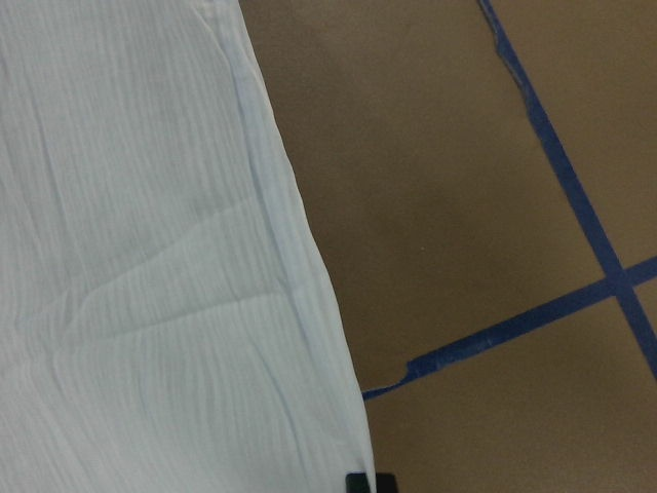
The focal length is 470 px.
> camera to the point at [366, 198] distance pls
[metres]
Around 0.256 m.
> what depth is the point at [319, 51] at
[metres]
Around 0.269 m.
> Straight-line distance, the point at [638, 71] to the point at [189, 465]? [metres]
Around 0.310 m.
